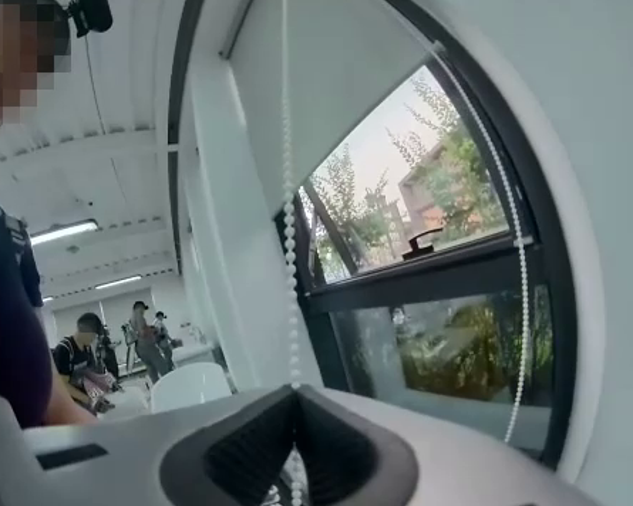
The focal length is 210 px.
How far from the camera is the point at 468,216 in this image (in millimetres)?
529

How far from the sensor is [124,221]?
259.8 centimetres

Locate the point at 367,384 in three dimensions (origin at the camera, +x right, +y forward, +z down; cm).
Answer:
(25.4, 89.4, 61.7)

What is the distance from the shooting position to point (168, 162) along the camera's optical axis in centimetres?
183.7

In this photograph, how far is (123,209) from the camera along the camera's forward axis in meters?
2.361

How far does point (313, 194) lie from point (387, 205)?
34.8 centimetres

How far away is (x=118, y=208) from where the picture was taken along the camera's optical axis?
2.286 meters

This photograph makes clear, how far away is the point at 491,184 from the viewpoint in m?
0.456

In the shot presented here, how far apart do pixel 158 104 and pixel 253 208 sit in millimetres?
1341

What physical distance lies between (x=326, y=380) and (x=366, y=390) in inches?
9.92

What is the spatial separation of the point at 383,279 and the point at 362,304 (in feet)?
0.394

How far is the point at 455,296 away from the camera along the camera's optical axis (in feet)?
1.302

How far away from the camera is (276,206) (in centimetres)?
83.1

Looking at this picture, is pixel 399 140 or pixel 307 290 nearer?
pixel 399 140

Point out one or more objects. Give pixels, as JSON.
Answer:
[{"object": "pale roller blind", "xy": [339, 58]}]

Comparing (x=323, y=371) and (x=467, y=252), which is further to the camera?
(x=323, y=371)

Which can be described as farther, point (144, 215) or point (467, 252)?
point (144, 215)

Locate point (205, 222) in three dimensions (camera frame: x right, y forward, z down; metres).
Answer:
(-0.850, 1.539, -0.253)
